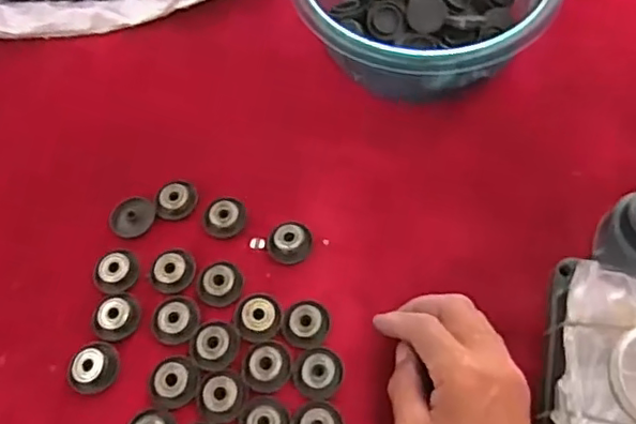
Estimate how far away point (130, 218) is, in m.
0.476
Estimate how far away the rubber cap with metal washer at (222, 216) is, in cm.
47.2
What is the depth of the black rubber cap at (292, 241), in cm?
45.7
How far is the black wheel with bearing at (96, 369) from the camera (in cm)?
41.9
